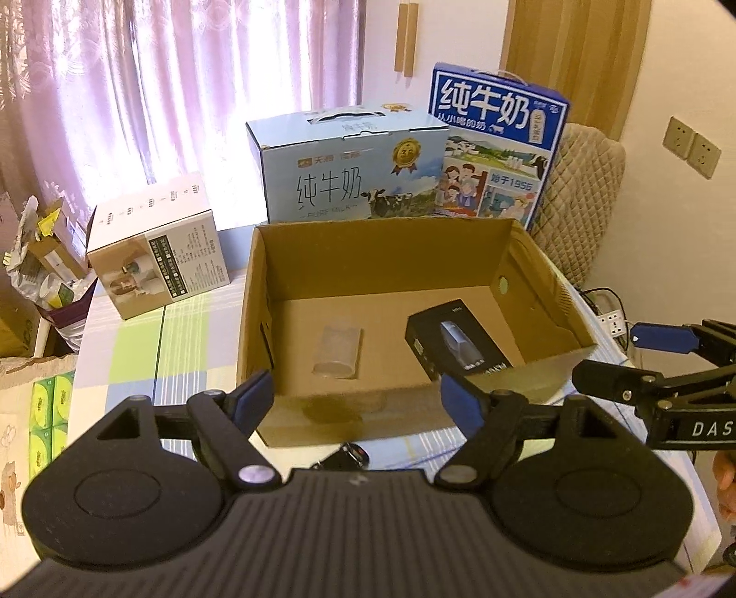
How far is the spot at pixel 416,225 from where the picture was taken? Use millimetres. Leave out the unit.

400

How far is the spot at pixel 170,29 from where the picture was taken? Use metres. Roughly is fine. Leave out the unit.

0.74

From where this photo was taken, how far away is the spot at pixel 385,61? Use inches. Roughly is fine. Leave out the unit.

35

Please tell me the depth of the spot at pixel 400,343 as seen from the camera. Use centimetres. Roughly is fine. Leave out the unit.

43

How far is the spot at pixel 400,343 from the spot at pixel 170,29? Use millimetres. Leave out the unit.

1237

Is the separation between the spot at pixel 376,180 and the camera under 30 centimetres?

no

